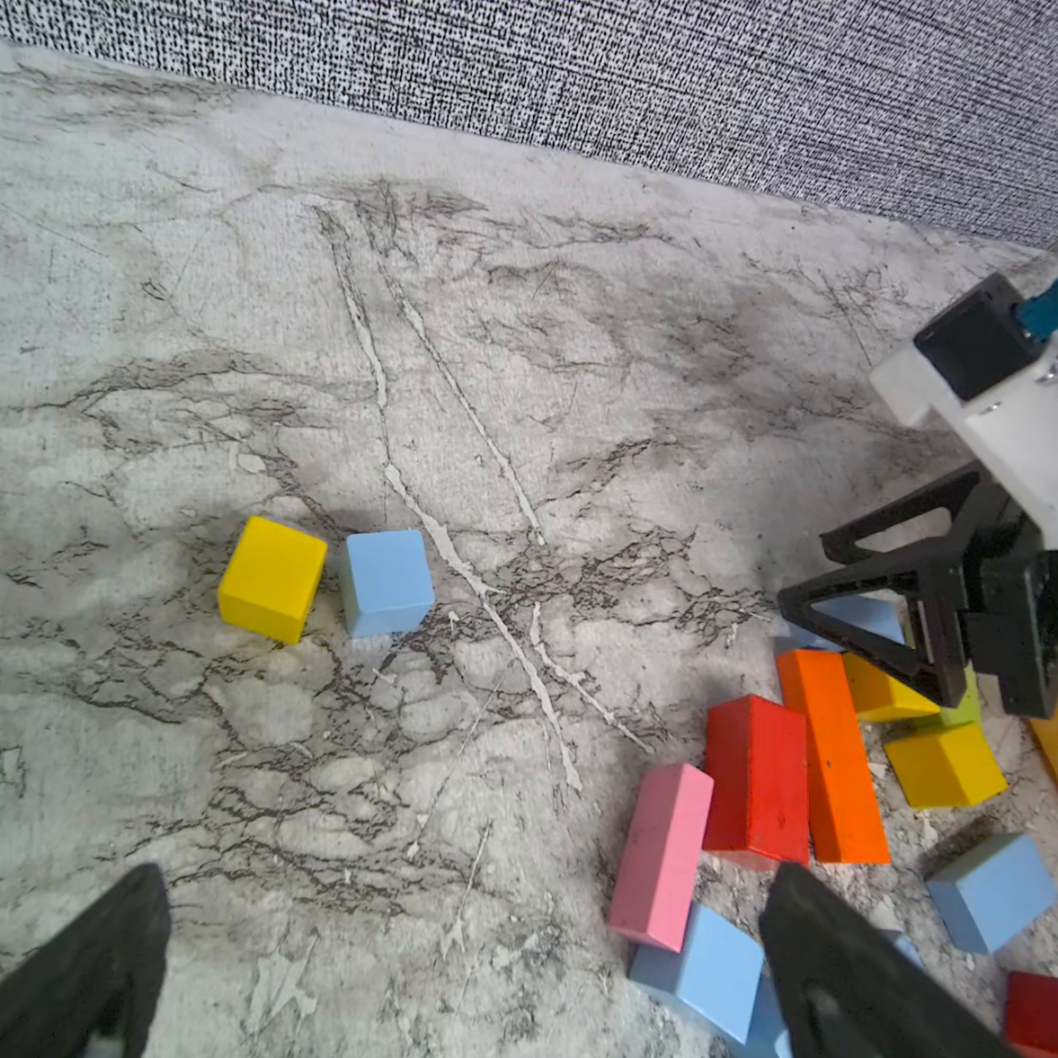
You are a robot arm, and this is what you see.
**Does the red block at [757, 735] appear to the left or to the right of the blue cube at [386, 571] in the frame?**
right

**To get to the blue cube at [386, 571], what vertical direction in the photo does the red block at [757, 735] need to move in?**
up

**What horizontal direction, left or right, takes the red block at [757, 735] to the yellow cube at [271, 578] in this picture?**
left

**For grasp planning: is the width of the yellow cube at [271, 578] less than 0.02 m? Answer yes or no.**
no

